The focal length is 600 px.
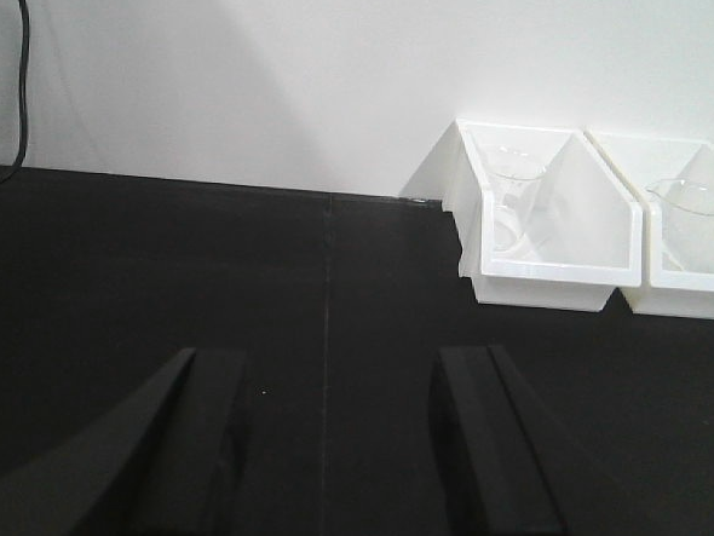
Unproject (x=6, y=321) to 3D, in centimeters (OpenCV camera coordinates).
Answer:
(-30.4, 4.6, 52.1)

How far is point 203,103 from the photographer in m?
0.69

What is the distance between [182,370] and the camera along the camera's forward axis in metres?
0.10

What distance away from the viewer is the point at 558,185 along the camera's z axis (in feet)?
2.35

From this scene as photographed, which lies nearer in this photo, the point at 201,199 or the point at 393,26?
the point at 393,26

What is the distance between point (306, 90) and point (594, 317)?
15.71 inches

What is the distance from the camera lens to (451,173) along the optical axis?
28.65 inches

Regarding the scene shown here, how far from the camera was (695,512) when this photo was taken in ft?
1.46

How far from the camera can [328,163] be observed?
741 mm

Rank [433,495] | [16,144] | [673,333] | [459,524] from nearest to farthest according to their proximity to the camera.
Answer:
1. [459,524]
2. [433,495]
3. [673,333]
4. [16,144]

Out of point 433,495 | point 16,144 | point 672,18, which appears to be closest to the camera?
point 433,495

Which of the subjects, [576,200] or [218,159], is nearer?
[576,200]

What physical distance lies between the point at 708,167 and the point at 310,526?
0.61 m

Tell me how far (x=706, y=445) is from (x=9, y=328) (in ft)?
1.92

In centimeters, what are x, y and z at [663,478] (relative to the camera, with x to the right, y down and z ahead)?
(23.0, 15.8, 46.6)

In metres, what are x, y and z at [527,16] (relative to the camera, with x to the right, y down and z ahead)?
(0.185, -0.274, 0.642)

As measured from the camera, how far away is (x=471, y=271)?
0.62m

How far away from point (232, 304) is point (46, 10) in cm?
38.0

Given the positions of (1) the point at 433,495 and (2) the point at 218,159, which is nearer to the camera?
(1) the point at 433,495

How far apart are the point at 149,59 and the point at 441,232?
38.7 cm

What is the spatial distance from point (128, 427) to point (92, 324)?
0.49m

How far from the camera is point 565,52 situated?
66.7 cm

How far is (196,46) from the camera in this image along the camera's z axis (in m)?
0.65
